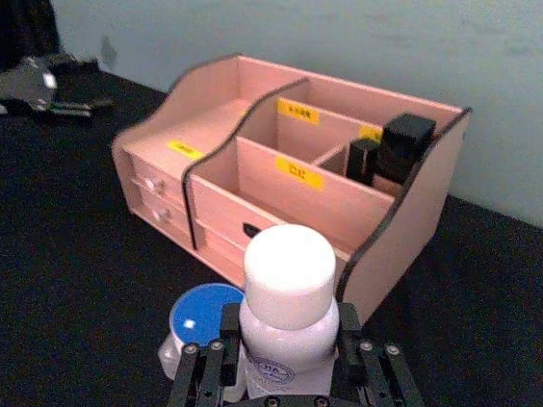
* **distant one of the point at x=316, y=12, the point at x=533, y=62:** point at x=316, y=12
* **camera range to the point at x=87, y=186 (millimetres):** 479
* **the point at x=316, y=12 ↔ the point at x=476, y=394 distance (millimetres):** 430
